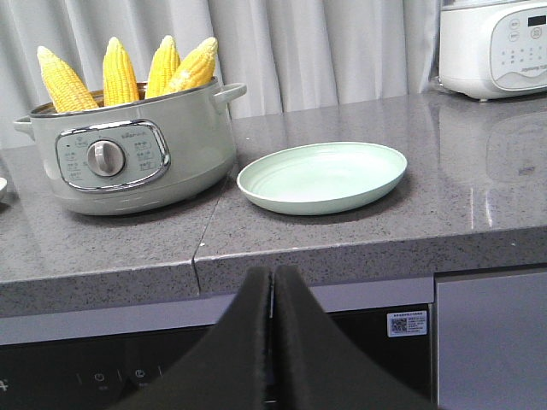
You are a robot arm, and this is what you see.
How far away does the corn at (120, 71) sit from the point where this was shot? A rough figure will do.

About 62 centimetres

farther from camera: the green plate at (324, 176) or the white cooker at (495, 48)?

The white cooker

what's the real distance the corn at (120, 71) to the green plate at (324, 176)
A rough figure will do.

About 34 centimetres

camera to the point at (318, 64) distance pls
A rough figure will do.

About 95 centimetres

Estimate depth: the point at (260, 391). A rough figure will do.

About 6 centimetres

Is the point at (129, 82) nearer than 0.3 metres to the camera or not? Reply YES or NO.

NO

